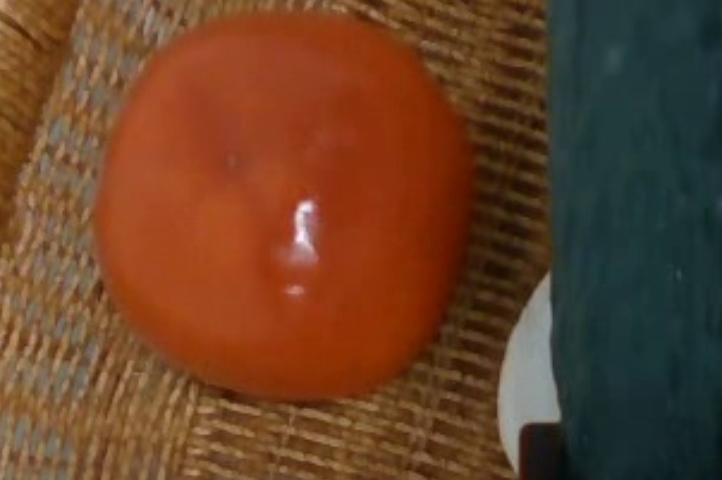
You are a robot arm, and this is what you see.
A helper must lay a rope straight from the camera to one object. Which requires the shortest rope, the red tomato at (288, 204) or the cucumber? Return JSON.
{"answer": "the cucumber"}
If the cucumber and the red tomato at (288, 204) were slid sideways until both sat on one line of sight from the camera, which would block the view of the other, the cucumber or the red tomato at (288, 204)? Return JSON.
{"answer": "the cucumber"}
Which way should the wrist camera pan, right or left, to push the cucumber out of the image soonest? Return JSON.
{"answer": "left"}
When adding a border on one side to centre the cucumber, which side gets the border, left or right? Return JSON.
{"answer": "right"}
